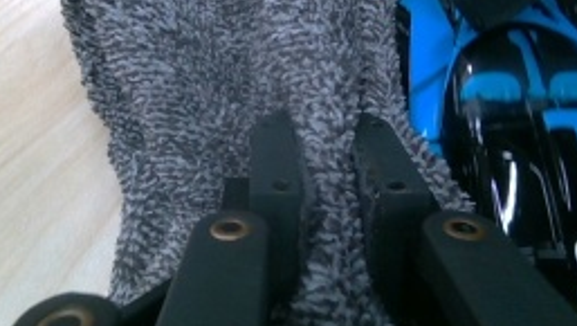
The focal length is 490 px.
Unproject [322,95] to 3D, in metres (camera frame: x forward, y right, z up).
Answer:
(0.088, 0.006, 0.012)

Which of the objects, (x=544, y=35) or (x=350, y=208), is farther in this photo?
(x=544, y=35)

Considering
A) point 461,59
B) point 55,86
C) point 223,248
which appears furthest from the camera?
point 55,86

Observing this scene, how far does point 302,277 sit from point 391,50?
52 mm

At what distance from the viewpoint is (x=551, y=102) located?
0.359 feet

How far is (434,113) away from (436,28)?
23 mm

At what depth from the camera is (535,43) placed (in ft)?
0.382

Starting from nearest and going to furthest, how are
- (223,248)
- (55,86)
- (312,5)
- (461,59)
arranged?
(223,248), (312,5), (461,59), (55,86)

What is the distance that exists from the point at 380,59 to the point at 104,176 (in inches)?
3.12

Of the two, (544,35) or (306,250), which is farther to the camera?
(544,35)

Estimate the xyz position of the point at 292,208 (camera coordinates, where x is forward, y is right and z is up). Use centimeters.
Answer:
(7.4, 0.1, -0.7)

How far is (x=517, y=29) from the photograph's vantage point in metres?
0.118

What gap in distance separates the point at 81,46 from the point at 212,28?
1.34 inches

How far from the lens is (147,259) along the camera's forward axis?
9.9 cm

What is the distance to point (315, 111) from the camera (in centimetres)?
8.8

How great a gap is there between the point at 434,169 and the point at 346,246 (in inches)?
1.19

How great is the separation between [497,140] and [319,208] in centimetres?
4.4

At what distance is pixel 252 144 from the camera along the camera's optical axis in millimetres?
85

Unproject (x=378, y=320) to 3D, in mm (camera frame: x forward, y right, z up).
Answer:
(78, 14, -24)

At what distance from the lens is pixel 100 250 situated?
4.88 inches

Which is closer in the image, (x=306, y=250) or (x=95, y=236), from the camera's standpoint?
(x=306, y=250)

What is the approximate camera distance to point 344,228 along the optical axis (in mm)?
82

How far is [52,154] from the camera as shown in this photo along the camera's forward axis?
0.434 ft
